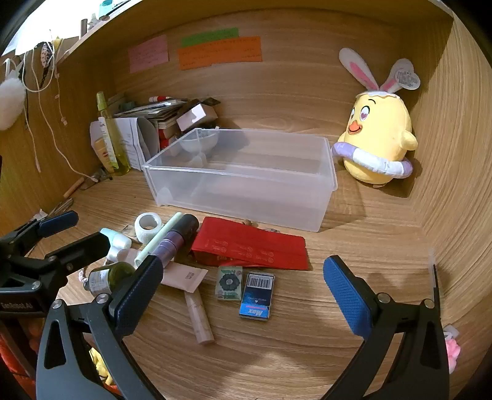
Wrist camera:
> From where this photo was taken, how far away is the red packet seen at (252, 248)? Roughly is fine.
20 cm
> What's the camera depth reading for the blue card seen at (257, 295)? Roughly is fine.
16 cm
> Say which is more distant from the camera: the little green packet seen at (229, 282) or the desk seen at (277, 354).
the little green packet
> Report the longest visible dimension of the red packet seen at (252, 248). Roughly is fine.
13 cm
